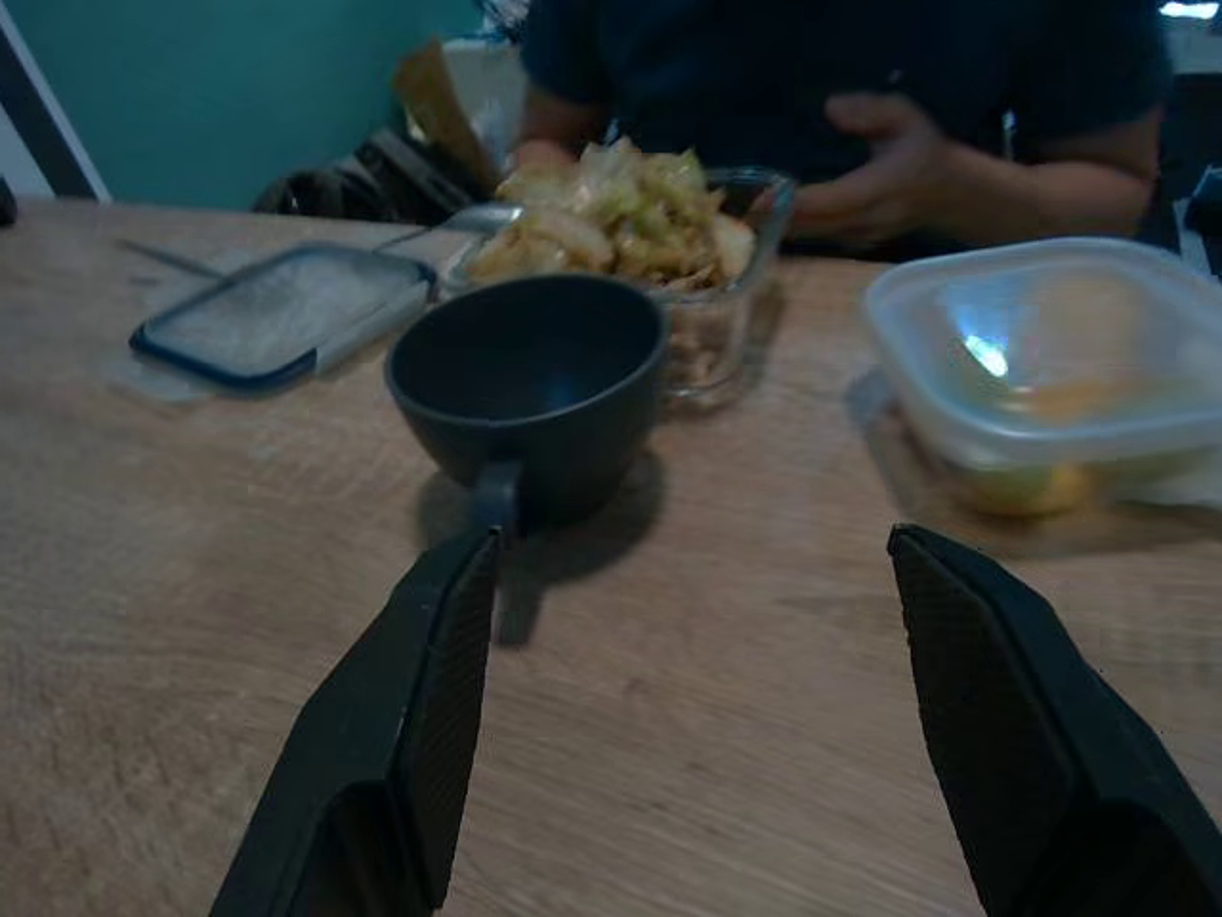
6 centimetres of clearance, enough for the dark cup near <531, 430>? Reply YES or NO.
NO
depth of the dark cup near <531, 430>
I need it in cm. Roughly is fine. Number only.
23
